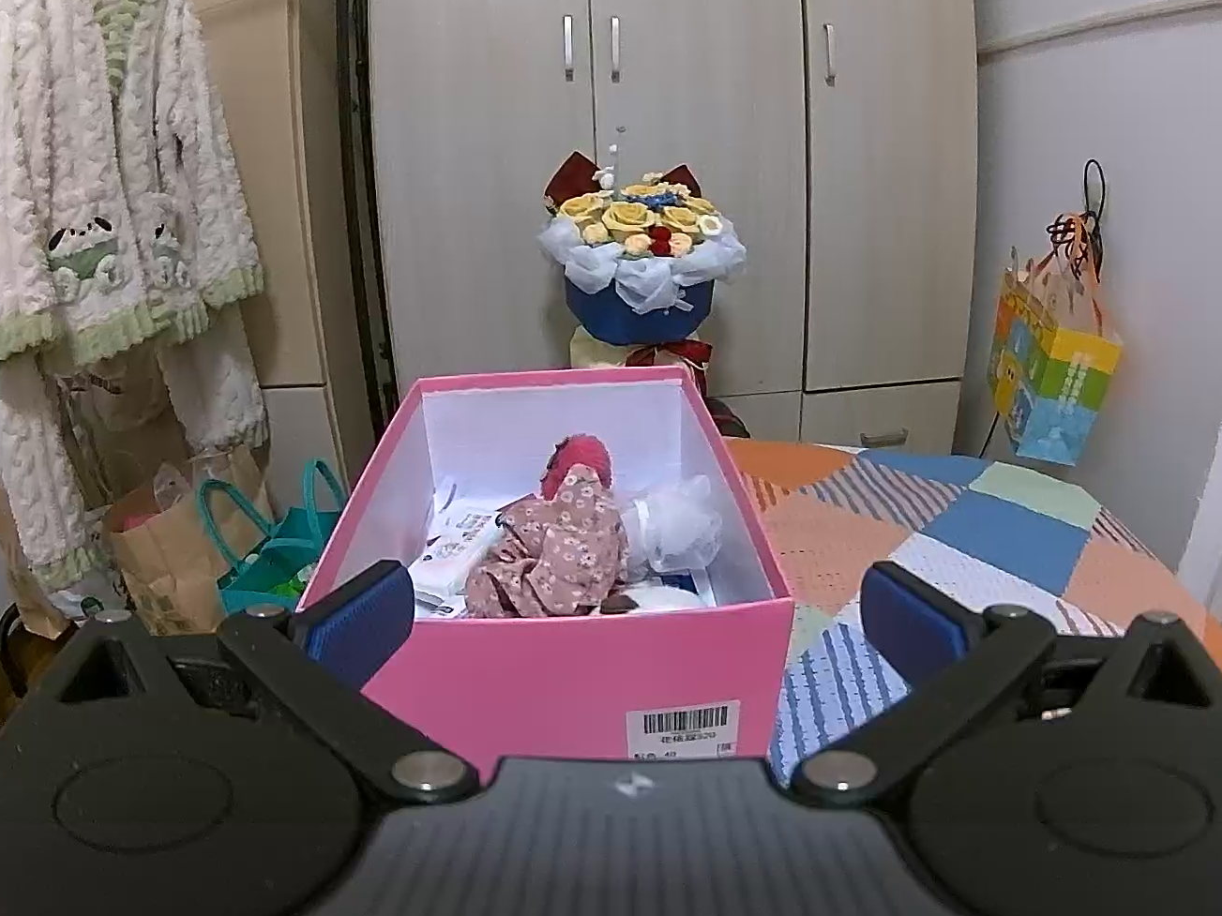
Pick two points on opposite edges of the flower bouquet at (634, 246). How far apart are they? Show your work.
True span ~ 28.7 cm
Opposite edges: (566, 162), (698, 325)
Span in pixels = sqrt((698 - 566)**2 + (325 - 162)**2) = 210 px
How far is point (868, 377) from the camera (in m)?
1.225
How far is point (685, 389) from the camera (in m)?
0.503
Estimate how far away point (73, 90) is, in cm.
64.4
